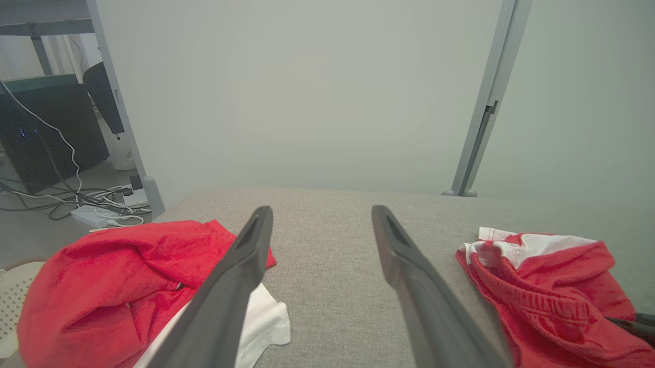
What depth would a depth sensor at the camera report for the spot at x=594, y=18?
about 20.9 inches
Can you tell if the spot at x=213, y=53 is closer to the camera than the spot at x=171, y=122? True or false?
true
Report the point-to-point distance between the spot at x=213, y=53 and the spot at x=171, y=122.
about 9.4 inches
In this picture, how far from the camera is the spot at x=51, y=98?
about 48.7 inches
Can you estimate how far the spot at x=51, y=98 is from the spot at x=312, y=146?
about 60.7 inches
Please report the distance between the lens and the spot at x=313, y=88.
about 25.6 inches
Estimate the distance from the camera to the spot at x=537, y=45.
about 22.6 inches
